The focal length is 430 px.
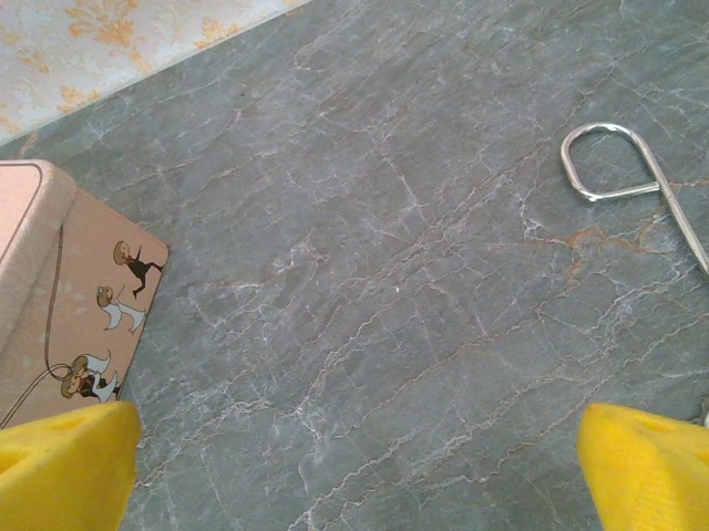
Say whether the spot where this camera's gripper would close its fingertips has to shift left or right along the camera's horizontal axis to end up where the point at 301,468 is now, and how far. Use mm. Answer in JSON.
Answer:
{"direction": "left", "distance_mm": 26}

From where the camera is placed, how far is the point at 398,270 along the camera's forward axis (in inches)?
8.70

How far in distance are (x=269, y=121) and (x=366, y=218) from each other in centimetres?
11.0

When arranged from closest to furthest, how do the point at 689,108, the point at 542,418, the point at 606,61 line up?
the point at 542,418 → the point at 689,108 → the point at 606,61

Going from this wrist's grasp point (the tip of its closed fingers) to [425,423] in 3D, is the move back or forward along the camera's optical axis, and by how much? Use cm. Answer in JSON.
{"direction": "forward", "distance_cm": 9.4}

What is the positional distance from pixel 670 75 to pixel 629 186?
0.072 m

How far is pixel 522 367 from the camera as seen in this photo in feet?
0.611

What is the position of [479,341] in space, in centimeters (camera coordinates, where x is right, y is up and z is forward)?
(5.4, -3.6, 19.6)

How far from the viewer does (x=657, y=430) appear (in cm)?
7.6

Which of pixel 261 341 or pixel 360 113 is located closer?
pixel 261 341

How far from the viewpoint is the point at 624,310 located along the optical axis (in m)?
0.184

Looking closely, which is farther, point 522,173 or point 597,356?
point 522,173

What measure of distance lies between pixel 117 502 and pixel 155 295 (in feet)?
0.619

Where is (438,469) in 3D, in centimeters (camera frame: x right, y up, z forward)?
(3.3, -8.7, 17.9)

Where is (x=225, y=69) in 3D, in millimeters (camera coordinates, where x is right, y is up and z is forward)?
(-102, 147, 329)

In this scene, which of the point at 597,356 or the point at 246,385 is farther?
the point at 246,385

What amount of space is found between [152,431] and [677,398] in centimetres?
24.0

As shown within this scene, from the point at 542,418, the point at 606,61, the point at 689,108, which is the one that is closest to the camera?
the point at 542,418

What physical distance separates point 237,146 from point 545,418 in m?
0.241

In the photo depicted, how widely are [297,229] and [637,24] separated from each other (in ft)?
0.737

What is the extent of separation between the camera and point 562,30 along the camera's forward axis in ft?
0.838

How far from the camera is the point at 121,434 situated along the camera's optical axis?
3.41 inches

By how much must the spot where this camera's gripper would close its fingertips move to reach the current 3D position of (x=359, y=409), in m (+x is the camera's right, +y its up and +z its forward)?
(0.000, -0.033, 0.105)

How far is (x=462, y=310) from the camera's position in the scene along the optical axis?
204 millimetres

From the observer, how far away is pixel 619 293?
0.188 metres

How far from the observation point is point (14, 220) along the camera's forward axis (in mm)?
185

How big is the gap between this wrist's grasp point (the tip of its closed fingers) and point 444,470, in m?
0.105
